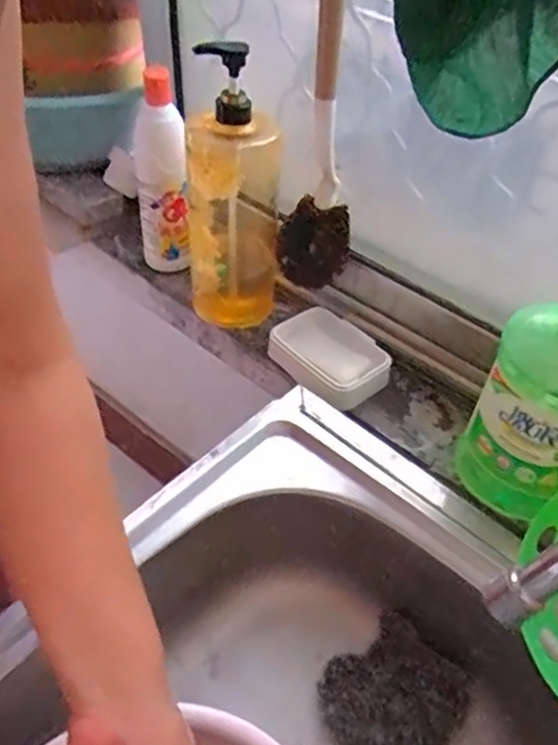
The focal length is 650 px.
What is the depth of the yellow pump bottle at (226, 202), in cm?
69.0
